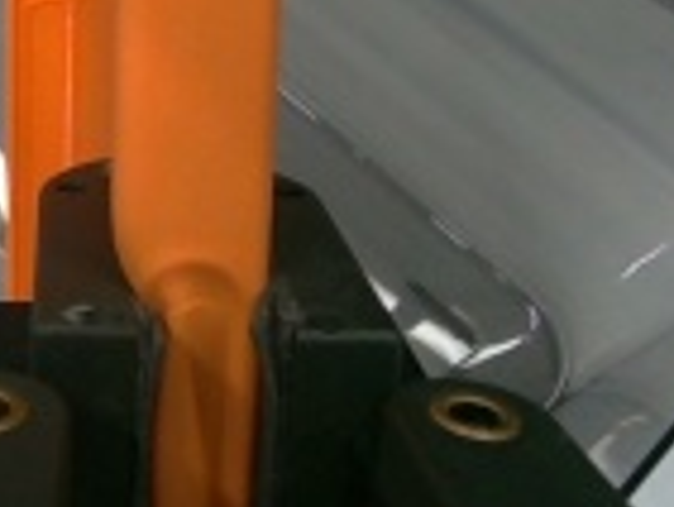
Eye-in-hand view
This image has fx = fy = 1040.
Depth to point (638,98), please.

30 centimeters

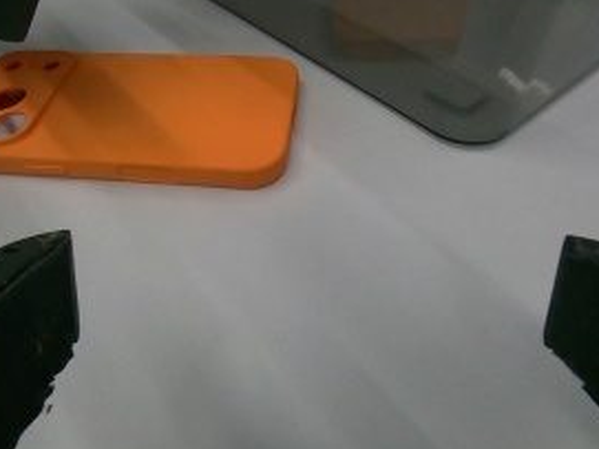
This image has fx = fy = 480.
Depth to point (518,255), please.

16 centimeters

